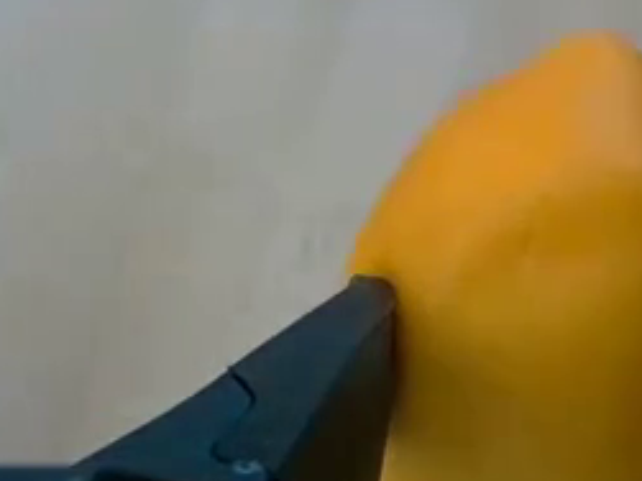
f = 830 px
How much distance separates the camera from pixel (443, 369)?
Approximately 101 millimeters
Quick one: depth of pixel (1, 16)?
Approximately 306 millimeters
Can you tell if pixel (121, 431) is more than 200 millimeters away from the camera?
Yes
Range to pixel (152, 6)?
Approximately 301 millimeters
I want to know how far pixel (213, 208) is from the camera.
Approximately 293 millimeters
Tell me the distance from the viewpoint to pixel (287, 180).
Approximately 291 millimeters
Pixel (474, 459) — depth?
Approximately 105 millimeters
